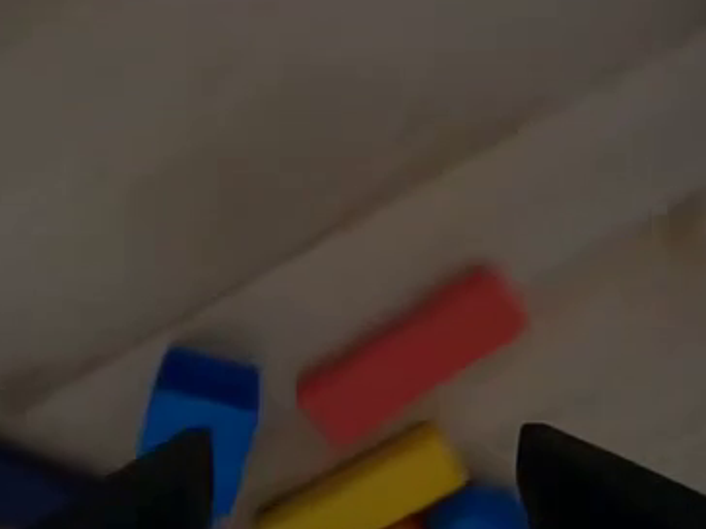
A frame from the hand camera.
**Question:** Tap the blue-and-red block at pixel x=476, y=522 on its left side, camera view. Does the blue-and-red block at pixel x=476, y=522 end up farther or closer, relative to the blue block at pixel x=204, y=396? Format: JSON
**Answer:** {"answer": "farther"}

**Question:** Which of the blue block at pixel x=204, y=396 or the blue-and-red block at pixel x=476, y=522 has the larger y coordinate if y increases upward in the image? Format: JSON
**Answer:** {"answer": "the blue block"}

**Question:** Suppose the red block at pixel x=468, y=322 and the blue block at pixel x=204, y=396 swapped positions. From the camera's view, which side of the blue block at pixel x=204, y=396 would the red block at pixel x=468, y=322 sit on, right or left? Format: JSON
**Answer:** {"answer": "left"}

